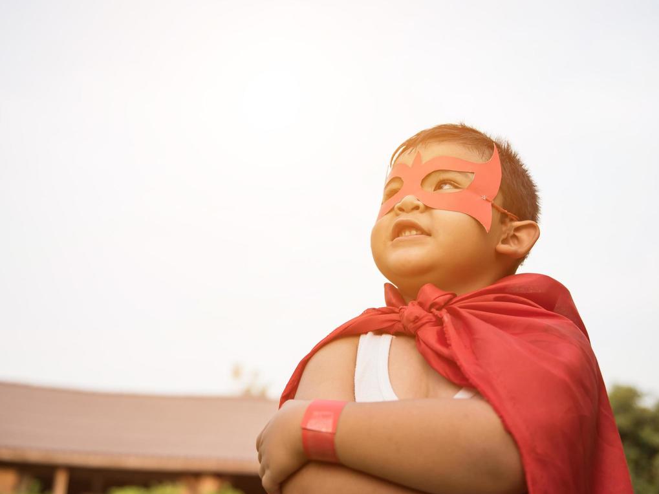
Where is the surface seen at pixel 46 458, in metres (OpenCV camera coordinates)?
(-7.65, 5.74, 19.10)

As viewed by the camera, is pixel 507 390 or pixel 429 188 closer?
pixel 507 390

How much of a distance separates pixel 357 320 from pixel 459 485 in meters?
0.61

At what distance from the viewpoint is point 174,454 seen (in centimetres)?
2040

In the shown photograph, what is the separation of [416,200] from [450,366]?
528 mm

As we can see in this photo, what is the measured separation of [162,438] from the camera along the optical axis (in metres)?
22.4

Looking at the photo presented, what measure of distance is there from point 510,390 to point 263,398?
1002 inches

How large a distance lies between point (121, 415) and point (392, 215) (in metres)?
24.4

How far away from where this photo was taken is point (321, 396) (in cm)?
173

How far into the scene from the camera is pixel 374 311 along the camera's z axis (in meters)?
1.97

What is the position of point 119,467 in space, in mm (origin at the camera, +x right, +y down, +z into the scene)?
(-5664, 5940, 19024)

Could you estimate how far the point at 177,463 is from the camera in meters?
18.7

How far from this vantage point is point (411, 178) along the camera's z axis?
2.05 metres

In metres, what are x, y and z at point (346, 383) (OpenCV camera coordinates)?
(0.04, 0.34, 1.77)

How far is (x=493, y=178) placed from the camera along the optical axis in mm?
2023

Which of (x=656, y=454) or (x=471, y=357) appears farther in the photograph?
(x=656, y=454)

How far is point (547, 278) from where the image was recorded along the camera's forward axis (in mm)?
1960

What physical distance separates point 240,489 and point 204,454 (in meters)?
1.57

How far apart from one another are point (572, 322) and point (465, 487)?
2.13 feet

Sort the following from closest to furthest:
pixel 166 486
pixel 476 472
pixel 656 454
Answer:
pixel 476 472, pixel 656 454, pixel 166 486

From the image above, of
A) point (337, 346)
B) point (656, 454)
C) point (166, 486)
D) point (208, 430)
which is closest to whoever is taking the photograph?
point (337, 346)

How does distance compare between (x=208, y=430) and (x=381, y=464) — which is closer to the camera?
(x=381, y=464)

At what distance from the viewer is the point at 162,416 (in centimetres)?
2453
